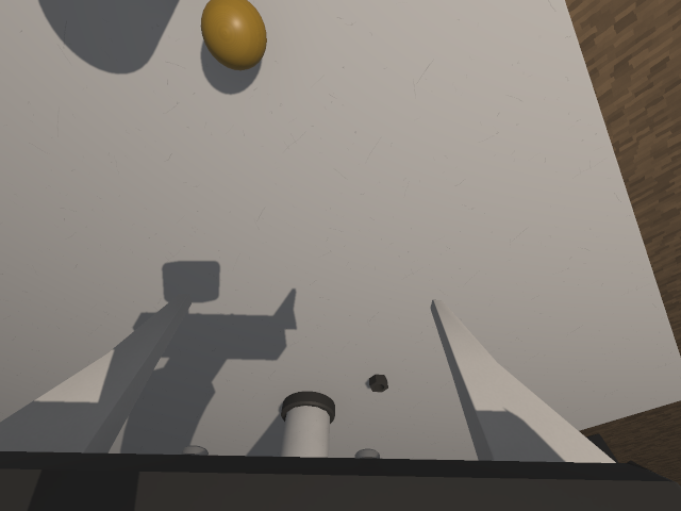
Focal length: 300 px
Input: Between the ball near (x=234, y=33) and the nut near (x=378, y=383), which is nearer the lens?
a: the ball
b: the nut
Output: a
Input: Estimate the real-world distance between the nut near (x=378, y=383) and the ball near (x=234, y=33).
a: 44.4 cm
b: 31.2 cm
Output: a
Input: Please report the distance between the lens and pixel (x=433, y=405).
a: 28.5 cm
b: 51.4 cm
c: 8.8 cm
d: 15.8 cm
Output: b
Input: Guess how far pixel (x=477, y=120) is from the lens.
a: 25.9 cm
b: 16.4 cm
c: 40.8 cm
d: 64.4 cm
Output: a
